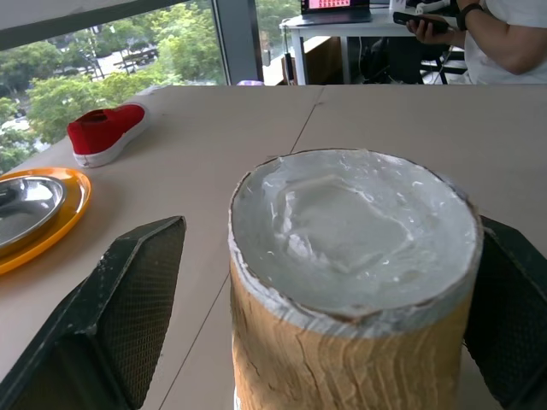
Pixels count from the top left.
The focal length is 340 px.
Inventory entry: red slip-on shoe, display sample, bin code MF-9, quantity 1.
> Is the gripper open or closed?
The gripper is open, with its jaws spread apart.
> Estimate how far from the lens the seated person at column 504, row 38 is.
801 millimeters
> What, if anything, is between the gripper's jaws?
A cylinder with a wood-grain side and a pale grey top is between the jaws.
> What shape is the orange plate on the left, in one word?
Round
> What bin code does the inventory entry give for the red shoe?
The bin code given for the red shoe is MF-9.
